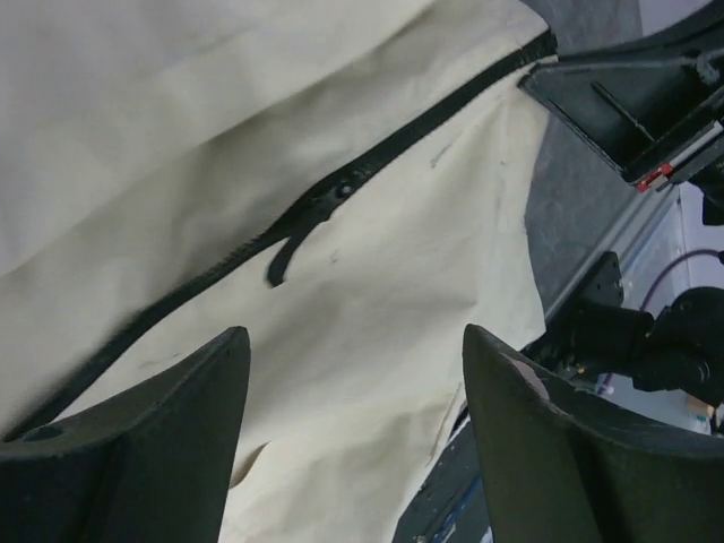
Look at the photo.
What depth does the camera see the surface at (49,355) at?
=> That's 18.1 cm.
Would you say the surface at (502,274) sits under 50 cm away from the camera?
=> yes
What's the range from the camera to the surface at (356,306)?
=> Approximately 24.7 cm.
From the surface at (356,306), how far is the surface at (394,487)?
=> It comes to 12.4 cm.
When you look at this picture and think about how far things are from the camera, which would you say is nearer, the surface at (394,487) or the surface at (58,334)?
=> The surface at (58,334) is in front.
